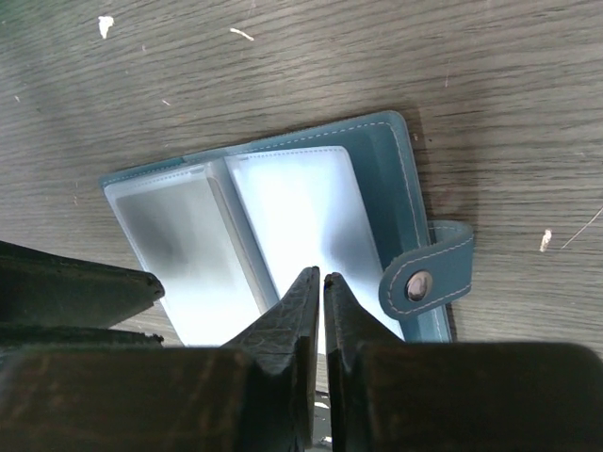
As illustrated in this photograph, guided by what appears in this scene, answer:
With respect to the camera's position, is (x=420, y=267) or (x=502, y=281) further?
(x=502, y=281)

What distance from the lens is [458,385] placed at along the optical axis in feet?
0.10

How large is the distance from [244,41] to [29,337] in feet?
0.39

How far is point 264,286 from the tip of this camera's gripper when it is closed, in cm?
3.9

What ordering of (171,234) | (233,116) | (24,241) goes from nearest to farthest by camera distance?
(233,116), (171,234), (24,241)

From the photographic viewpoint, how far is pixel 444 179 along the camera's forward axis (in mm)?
133

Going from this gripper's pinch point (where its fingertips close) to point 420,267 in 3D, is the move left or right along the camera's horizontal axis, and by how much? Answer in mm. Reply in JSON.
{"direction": "right", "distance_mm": 28}

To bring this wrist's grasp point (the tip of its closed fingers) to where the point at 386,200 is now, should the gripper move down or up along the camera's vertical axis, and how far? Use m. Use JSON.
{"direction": "up", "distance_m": 0.029}

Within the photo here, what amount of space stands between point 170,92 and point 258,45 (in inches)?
1.88

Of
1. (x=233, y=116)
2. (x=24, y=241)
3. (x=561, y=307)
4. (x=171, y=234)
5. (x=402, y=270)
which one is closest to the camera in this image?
(x=402, y=270)

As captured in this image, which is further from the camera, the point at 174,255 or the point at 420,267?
the point at 174,255

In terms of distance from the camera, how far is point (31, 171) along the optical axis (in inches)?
9.51

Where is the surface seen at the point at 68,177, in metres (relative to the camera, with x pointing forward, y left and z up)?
(0.228, 0.126, 0.026)

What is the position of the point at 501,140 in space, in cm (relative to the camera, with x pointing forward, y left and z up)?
(12.0, -6.1, 2.6)

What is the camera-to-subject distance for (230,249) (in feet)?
0.57

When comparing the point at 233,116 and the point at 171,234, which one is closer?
the point at 233,116

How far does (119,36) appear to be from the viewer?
16.8 cm

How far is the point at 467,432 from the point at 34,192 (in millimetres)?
282

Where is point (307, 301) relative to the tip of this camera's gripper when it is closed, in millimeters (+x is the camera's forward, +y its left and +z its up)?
(-38, 5, -1)

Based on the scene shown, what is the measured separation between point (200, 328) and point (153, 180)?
0.266ft

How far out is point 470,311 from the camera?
0.15m

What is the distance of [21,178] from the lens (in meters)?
0.25

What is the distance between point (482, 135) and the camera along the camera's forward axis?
121mm

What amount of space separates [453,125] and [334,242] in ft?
0.19

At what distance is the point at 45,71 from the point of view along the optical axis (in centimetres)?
19.7

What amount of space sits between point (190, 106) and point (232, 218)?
0.158 feet

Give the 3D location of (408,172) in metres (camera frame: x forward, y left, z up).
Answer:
(0.132, -0.035, 0.017)
